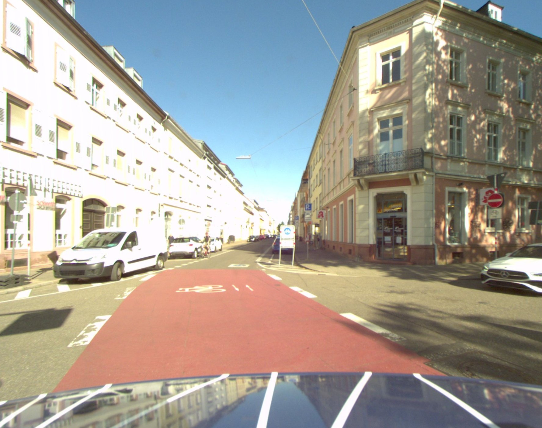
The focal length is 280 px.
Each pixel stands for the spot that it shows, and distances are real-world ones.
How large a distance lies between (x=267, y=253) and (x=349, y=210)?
10056mm

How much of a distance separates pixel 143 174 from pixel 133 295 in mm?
16290

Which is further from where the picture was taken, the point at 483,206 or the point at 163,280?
the point at 483,206

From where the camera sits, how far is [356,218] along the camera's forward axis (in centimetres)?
1462

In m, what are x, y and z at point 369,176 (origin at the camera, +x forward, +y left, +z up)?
(13.95, -4.93, 1.83)

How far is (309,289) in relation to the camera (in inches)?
334

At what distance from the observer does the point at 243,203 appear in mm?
71986

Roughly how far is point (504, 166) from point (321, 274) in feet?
37.4

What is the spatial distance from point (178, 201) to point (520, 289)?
88.5 ft

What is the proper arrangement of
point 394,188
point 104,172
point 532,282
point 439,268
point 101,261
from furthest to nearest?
point 104,172 > point 394,188 > point 439,268 > point 101,261 > point 532,282

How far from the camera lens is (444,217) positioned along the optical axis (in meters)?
13.0

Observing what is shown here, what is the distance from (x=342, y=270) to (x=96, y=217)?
14362 mm

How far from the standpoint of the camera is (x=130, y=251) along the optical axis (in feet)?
32.5

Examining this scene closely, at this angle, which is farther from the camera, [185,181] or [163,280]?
[185,181]

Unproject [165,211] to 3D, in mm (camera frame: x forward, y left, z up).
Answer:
(25588, 9602, 190)

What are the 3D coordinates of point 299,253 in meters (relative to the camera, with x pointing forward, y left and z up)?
(24.16, -2.49, -3.48)

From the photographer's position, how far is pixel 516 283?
7.15 m

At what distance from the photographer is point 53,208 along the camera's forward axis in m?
13.3

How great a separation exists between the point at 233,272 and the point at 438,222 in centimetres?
979

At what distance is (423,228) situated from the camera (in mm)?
12495

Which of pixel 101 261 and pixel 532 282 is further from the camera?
pixel 101 261

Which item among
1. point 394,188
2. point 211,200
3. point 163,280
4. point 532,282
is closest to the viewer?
point 532,282

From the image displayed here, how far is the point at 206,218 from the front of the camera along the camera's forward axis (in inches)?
1490
